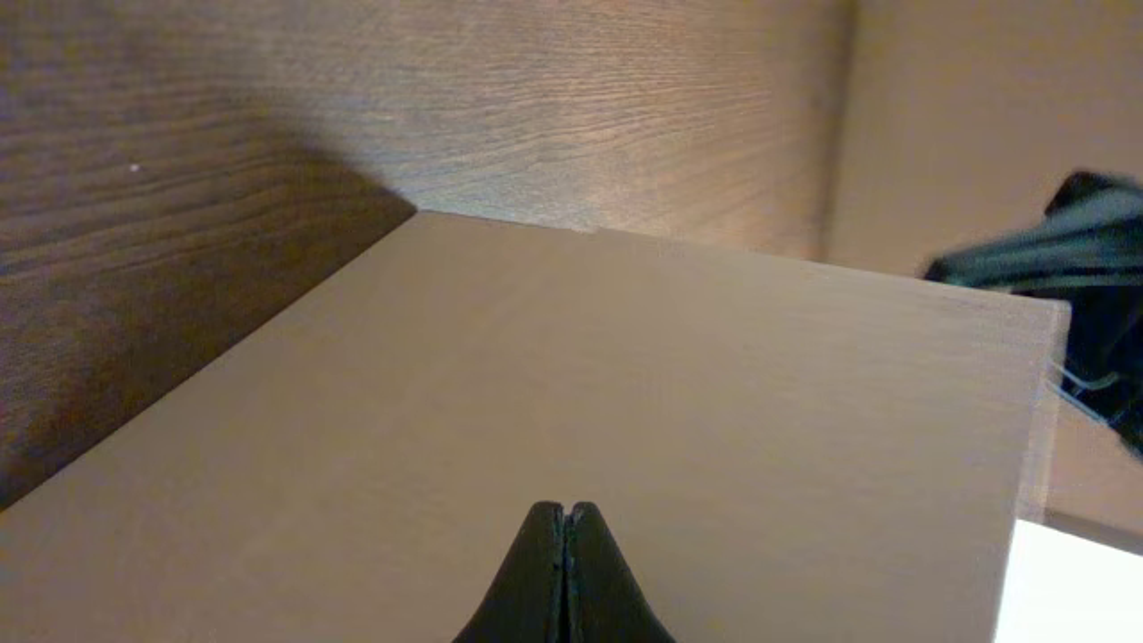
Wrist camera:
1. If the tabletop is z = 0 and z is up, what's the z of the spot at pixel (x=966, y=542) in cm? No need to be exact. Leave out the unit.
23
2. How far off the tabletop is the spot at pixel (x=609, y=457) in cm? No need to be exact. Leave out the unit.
16
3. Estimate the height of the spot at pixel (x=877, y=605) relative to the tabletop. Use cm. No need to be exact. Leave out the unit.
22
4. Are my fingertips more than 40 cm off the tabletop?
No.
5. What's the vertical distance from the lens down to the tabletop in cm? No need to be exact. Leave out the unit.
22
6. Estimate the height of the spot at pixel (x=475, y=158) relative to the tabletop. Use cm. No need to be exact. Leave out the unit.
0
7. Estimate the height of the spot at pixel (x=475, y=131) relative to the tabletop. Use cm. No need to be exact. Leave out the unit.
0
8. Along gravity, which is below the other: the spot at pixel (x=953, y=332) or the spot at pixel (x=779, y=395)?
spot at pixel (x=779, y=395)
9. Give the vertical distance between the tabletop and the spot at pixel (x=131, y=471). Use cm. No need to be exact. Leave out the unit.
4
